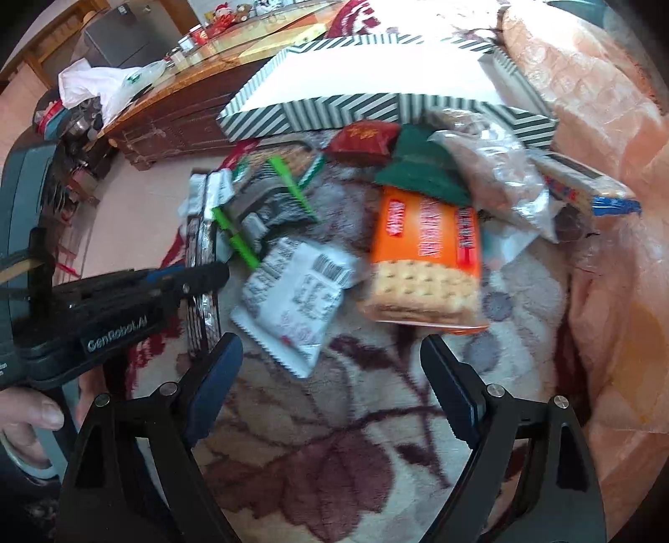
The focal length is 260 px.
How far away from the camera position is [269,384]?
0.472ft

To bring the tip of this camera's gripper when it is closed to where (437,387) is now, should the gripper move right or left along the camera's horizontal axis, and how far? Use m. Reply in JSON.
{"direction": "right", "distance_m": 0.041}

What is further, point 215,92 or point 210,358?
point 215,92

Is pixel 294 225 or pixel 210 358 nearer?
pixel 210 358

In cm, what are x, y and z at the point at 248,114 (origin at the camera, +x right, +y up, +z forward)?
(-7.9, 15.2, 20.5)

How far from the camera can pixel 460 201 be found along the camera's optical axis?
12.2 cm

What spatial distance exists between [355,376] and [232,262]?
4.69 inches

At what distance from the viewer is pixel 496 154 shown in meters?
0.106

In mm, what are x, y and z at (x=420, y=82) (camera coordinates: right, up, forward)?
(101, 217, 220)

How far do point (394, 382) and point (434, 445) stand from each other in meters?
0.046

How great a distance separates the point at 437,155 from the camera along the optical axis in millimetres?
132

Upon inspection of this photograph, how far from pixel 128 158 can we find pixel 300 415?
1761 mm

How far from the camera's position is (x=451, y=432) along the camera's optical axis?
0.373 feet

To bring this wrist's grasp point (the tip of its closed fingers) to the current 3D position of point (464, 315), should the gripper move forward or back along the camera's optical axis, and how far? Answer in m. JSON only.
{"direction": "back", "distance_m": 0.022}

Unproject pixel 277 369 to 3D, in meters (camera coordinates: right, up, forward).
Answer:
(-0.033, -0.058, 0.146)

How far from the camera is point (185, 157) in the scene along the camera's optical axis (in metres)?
1.063

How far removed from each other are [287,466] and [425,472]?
8.2 cm

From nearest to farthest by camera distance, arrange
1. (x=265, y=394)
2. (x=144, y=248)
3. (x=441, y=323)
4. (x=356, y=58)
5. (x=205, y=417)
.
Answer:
(x=205, y=417)
(x=441, y=323)
(x=265, y=394)
(x=356, y=58)
(x=144, y=248)

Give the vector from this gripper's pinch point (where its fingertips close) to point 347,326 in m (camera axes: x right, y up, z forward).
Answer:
(0.008, 0.006, 0.017)

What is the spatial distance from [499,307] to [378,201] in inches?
4.16

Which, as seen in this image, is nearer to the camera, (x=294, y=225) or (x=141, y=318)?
(x=141, y=318)

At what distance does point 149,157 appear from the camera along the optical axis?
1034mm

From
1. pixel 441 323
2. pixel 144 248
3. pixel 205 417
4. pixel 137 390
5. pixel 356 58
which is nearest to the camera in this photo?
pixel 205 417

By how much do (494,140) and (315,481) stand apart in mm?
226

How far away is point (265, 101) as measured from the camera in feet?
0.847

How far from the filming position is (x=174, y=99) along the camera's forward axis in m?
0.600

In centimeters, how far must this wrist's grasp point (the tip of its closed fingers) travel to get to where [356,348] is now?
1.9
